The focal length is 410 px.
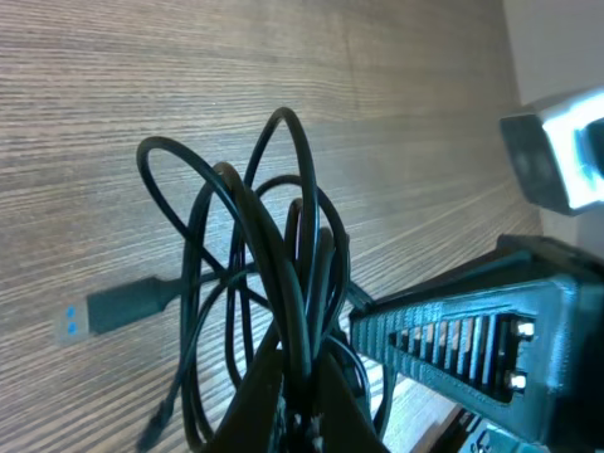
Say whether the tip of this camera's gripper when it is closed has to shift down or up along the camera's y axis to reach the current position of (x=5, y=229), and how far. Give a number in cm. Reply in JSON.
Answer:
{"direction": "up", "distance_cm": 3.3}

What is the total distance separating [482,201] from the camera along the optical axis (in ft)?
1.83

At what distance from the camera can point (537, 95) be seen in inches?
26.82

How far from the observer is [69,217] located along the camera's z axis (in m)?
0.21

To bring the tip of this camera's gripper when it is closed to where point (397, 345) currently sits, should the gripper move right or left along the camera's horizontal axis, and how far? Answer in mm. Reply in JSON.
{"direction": "right", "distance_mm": 38}

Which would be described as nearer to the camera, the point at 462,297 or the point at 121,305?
the point at 462,297

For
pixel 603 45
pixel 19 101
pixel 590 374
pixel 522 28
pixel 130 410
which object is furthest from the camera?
pixel 522 28

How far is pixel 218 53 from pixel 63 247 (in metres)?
0.16

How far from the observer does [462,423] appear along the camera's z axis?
447 mm

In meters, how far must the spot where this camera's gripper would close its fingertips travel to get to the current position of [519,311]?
0.09

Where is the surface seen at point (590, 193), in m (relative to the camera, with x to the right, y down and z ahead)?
(0.099, -0.011, 0.139)

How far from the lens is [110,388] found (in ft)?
0.70

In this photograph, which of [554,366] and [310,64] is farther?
[310,64]

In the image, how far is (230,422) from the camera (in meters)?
0.06

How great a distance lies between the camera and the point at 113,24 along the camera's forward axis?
23.1cm

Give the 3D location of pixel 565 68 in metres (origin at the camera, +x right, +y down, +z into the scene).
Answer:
(0.420, -0.252, 0.644)

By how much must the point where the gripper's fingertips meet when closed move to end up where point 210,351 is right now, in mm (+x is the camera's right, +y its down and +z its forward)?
(-57, 45, 161)

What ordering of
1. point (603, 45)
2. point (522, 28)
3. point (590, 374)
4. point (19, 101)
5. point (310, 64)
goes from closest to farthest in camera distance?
point (590, 374) < point (19, 101) < point (310, 64) < point (603, 45) < point (522, 28)

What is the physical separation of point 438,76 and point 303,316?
490 millimetres

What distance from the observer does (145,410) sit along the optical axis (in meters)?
0.23

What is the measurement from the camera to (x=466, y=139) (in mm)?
541

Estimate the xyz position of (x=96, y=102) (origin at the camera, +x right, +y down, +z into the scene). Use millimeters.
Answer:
(-112, -68, 222)

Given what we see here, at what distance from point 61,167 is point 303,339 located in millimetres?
180

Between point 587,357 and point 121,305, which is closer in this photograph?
point 587,357

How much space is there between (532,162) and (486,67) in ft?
1.76

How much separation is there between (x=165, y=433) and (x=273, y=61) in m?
0.27

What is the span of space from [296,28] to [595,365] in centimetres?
30.7
